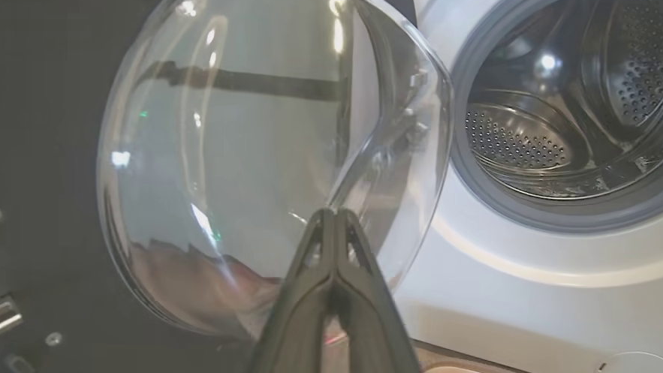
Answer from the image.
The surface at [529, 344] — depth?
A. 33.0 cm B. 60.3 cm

B

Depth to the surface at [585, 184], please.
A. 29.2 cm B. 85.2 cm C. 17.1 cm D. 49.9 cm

D

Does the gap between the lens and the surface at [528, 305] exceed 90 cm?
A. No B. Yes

A

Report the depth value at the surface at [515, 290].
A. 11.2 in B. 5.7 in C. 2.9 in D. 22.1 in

D

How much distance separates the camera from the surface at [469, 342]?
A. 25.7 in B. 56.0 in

A

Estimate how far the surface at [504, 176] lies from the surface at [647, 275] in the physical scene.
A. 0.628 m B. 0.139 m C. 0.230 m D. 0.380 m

C

